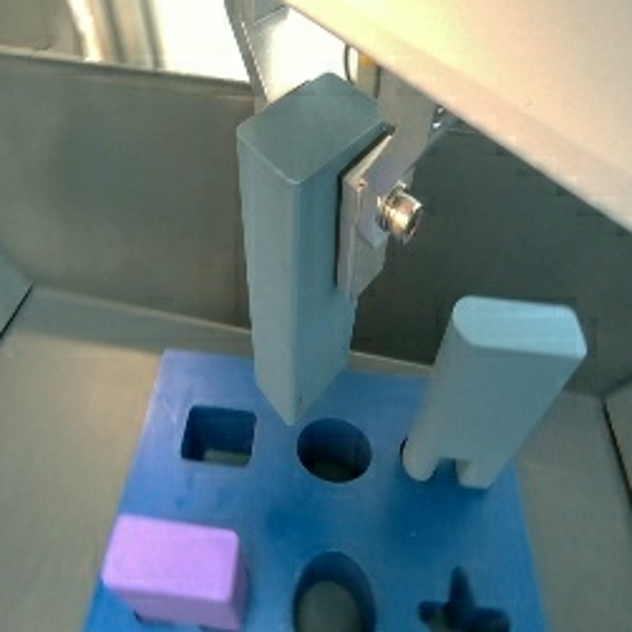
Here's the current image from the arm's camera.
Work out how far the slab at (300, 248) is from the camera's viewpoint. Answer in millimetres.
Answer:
Approximately 123 millimetres.
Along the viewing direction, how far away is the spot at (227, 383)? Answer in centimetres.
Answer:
Roughly 25.8 centimetres from the viewpoint.
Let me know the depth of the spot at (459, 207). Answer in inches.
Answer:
Somewhere near 10.7 inches.
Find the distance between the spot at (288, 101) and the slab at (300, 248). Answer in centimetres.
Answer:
approx 3.6 centimetres
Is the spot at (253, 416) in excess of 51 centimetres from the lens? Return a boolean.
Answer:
false
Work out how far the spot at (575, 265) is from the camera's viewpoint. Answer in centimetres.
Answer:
27.4 centimetres.
